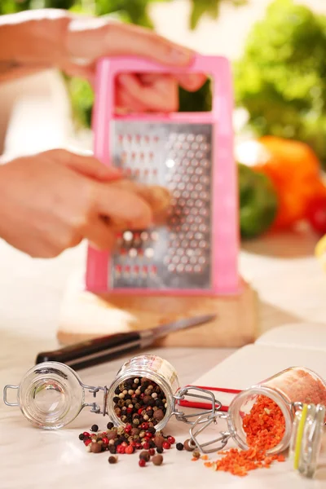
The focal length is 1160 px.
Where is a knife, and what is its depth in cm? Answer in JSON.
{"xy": [116, 344], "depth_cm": 87.5}
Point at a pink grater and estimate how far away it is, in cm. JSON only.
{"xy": [187, 179], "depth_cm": 106.0}
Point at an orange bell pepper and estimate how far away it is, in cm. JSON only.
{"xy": [290, 177], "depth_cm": 136.3}
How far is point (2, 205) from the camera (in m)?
0.936
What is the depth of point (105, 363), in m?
0.883
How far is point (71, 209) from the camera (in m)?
0.947
